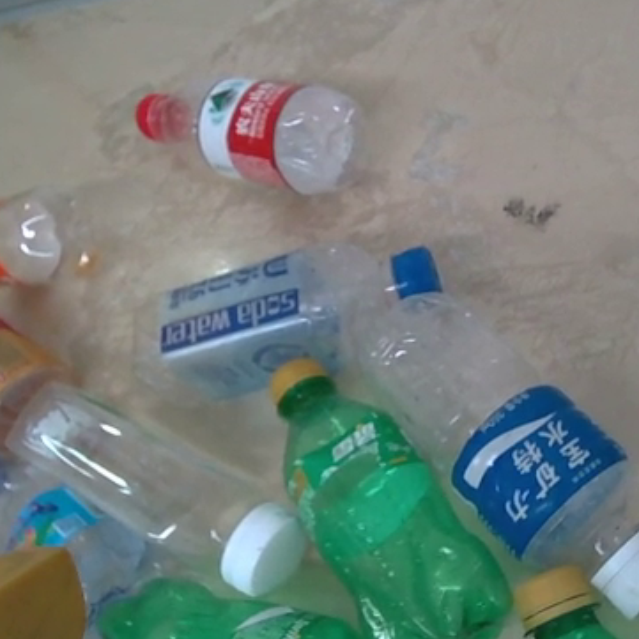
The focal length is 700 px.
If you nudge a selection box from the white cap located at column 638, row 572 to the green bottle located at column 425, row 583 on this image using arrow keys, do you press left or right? left
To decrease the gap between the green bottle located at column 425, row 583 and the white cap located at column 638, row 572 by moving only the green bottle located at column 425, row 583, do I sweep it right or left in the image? right
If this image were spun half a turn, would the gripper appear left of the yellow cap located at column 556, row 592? no
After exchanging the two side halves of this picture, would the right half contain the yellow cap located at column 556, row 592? no
